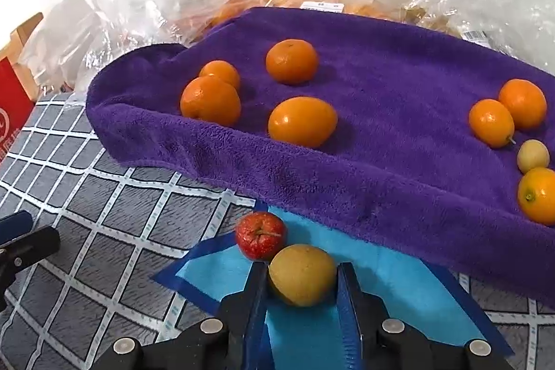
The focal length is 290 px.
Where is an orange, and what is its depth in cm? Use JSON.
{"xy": [520, 96], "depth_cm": 15.8}
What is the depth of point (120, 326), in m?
0.11
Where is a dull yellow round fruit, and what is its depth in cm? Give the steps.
Pixel: (302, 273)
Edges: (278, 252), (327, 295)
Size in the image = sqrt((327 - 278)^2 + (295 - 252)^2) = 65 px
True size: about 2.6 cm
Depth = focal length * true size / size in the image = 290 * 2.6 / 65 = 11.6 cm
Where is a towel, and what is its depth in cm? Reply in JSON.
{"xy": [410, 166], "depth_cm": 15.6}
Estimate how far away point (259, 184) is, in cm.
14.2
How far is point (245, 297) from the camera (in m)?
0.09
